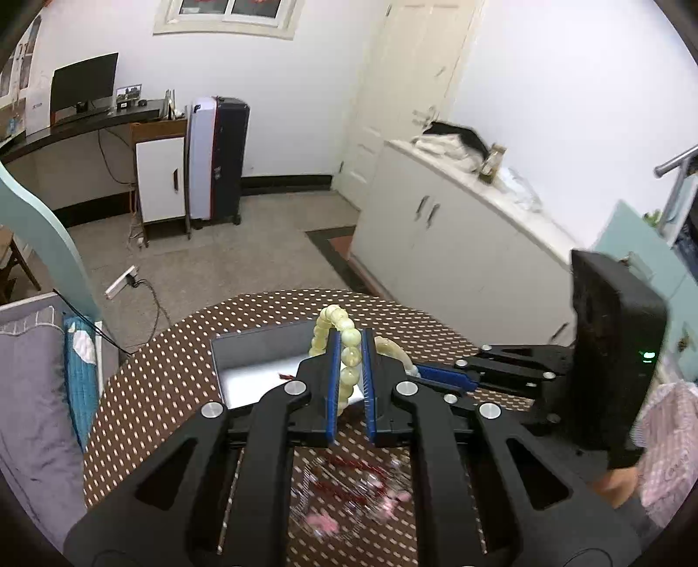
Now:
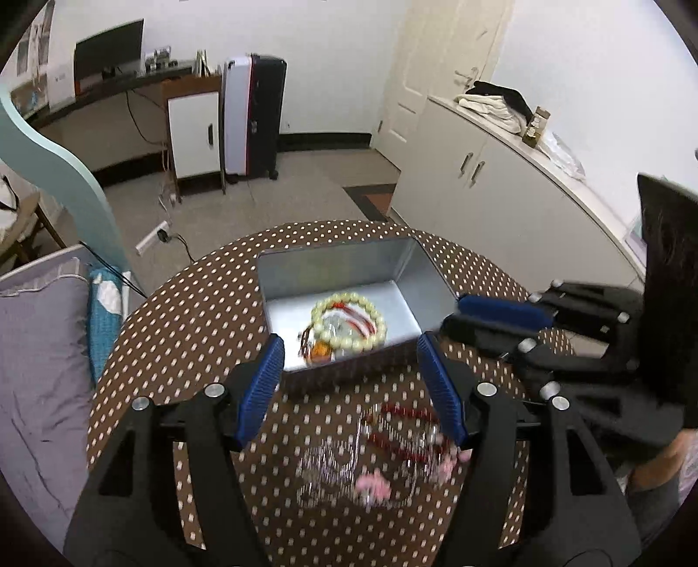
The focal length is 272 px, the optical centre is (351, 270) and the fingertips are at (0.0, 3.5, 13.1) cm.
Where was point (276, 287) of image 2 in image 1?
[236, 358]
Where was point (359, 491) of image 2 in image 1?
[311, 526]
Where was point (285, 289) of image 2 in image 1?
[246, 360]
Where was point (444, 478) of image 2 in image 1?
[386, 515]
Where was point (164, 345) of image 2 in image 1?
[148, 403]
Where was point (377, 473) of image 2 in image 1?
[323, 512]
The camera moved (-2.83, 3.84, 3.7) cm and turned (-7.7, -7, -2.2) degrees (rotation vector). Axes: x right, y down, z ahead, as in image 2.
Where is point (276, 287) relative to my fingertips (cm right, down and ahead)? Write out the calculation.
Match in image 1: (236, 358)
Lens distortion: too large to triangulate
Depth by eye ~ 22.9 cm
Right of the camera ~ -6.5 cm
Down from the camera ~ 1.5 cm
From the fingertips = (right, down, depth) - fingertips = (-6.5, 1.5, 22.9) - (0.0, 3.5, 13.1) = (-6.5, -2.0, 9.8) cm
Is that point where the fingertips would close? no
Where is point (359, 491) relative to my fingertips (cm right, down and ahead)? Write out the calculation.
Match in image 1: (311, 526)
Lens distortion: too large to triangulate
Depth by eye ~ 14.3 cm
Right of the camera ~ 0.6 cm
Down from the camera ~ 15.4 cm
From the fingertips = (right, down, depth) - fingertips = (0.6, 15.4, 14.3) - (0.0, 3.5, 13.1) = (0.6, 11.9, 1.2) cm
Is that point where the fingertips would close? no
